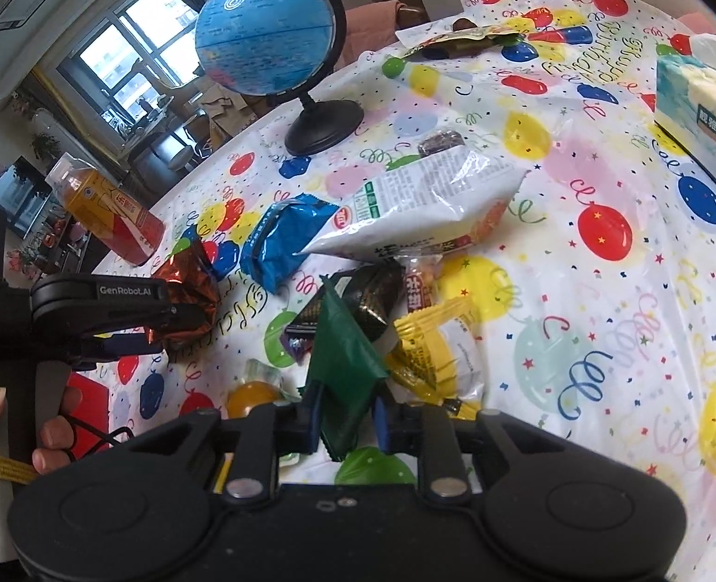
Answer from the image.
What is the distance between the surface at (x=621, y=272) and the surface at (x=178, y=44), measured point to point? 5.047m
please estimate depth for the surface at (x=159, y=401) 0.252m
camera to the surface at (x=127, y=104) distance pls 3.403m
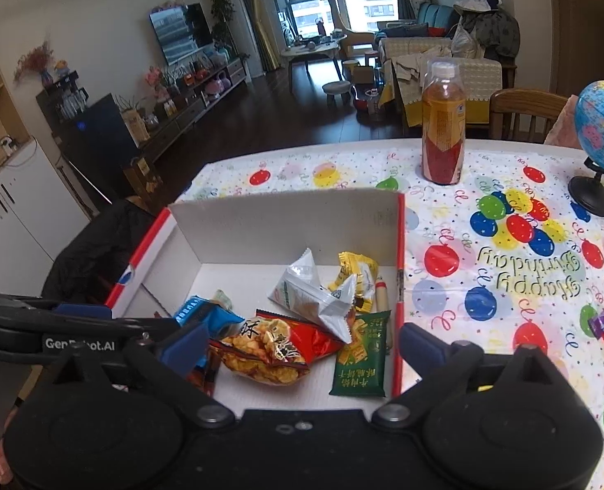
What is the distance between the surface at (x=313, y=14) and the surface at (x=99, y=138), measured point to point? 3.822m
please estimate depth for the surface at (x=319, y=12) 3.727m
camera to the surface at (x=313, y=14) distance pls 3.767m
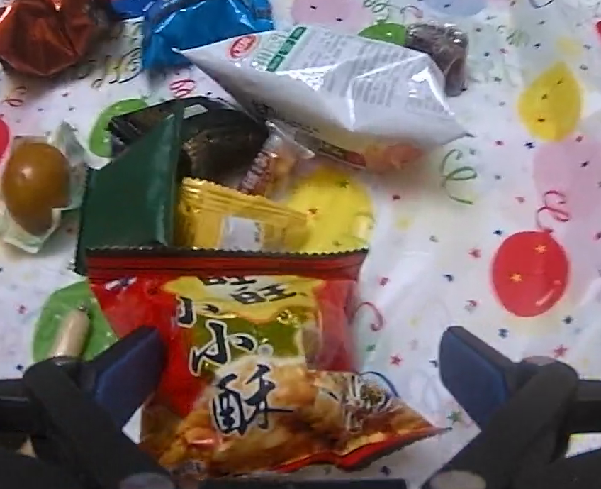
What is the distance between the surface at (x=69, y=401) and the surface at (x=361, y=76), measured point to point? 0.177m
please estimate depth for the surface at (x=574, y=245) 0.214m
camera to the surface at (x=597, y=90) distance pls 0.239m
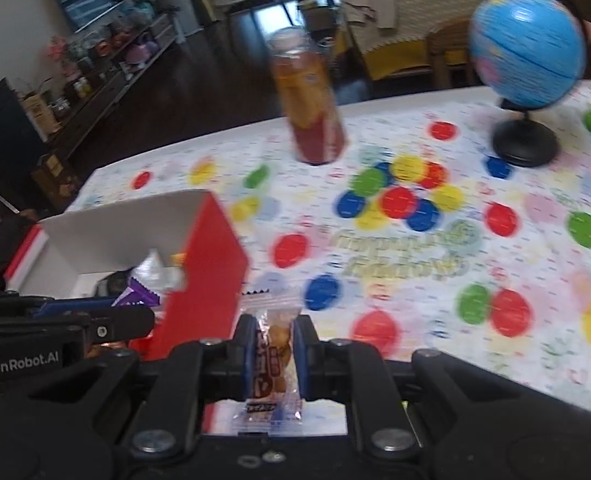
What is the distance between the surface at (x=505, y=179) and the surface at (x=140, y=79), measured point to point? 3.933m
please estimate depth for the surface at (x=140, y=79) 3.594m
camera to the surface at (x=123, y=320) distance pls 0.183m
